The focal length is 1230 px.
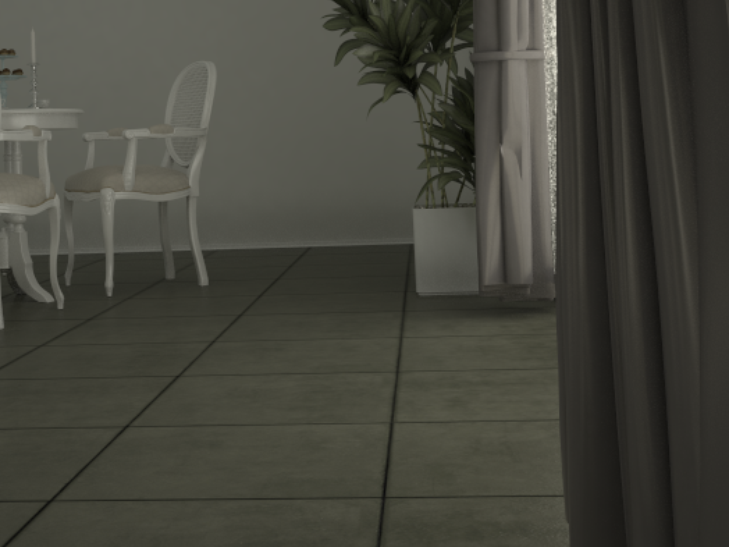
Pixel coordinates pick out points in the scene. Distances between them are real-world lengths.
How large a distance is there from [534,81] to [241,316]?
1.40 meters

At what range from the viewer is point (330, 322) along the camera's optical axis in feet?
14.7

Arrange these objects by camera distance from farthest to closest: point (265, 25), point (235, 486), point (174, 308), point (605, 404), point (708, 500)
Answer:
point (265, 25)
point (174, 308)
point (235, 486)
point (605, 404)
point (708, 500)

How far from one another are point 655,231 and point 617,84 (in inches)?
8.0

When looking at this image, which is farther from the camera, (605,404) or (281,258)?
(281,258)

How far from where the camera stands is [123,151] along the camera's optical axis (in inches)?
302

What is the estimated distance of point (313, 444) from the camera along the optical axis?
272 centimetres

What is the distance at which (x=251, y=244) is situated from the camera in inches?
303

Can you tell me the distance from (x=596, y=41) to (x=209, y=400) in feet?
5.87

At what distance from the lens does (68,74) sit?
7631 millimetres

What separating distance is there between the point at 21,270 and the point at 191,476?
3.11 metres

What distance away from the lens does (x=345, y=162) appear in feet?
25.0

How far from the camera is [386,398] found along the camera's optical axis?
3159mm

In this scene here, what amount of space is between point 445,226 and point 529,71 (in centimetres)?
90

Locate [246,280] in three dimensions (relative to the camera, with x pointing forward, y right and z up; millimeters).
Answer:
(5907, -560, -32)

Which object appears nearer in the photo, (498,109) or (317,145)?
(498,109)

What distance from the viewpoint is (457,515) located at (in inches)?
86.6

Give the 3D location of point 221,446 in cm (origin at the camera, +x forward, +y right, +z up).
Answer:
(273, -31, -37)

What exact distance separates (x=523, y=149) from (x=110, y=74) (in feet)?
13.0

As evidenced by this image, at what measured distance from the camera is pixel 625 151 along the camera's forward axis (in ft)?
5.44

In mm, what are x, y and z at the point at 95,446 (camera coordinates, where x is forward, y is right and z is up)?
(2755, -590, -373)

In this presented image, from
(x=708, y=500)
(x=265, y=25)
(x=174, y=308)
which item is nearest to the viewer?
(x=708, y=500)
